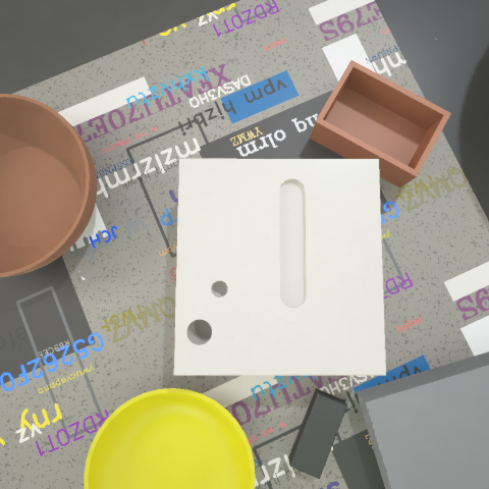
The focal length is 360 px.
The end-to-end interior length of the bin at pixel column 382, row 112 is 7.8cm.
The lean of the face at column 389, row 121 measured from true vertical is 90°.
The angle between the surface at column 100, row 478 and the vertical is 38°.
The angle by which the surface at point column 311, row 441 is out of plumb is 90°.
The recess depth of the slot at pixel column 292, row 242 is 0.4cm.
